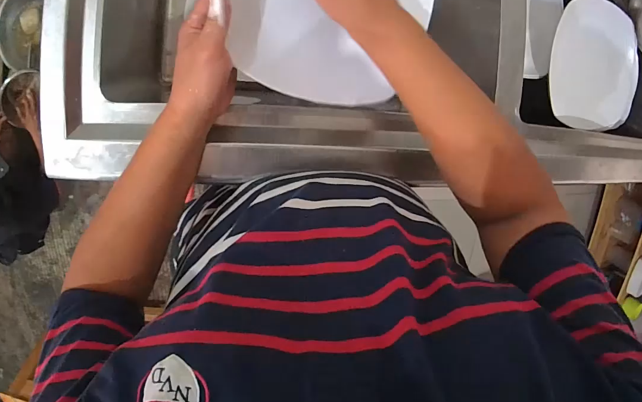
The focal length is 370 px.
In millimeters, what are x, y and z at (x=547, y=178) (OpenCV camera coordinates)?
(215, -15, 299)

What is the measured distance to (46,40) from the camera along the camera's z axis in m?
0.295

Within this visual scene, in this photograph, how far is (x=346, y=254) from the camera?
0.883ft

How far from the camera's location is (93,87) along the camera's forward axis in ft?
1.121

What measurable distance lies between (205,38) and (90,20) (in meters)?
0.180

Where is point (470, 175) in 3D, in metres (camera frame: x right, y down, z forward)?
(0.138, -0.021, 0.318)

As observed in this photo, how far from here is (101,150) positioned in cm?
35.9

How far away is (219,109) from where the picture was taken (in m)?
0.341

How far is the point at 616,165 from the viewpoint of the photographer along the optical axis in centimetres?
51.5

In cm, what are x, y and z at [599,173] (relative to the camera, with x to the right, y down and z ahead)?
(49.4, -3.2, 51.0)

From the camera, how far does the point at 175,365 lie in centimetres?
18.1

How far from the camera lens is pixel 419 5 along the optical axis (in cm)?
36.4

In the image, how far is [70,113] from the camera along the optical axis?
33.4 cm

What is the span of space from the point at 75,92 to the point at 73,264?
192mm
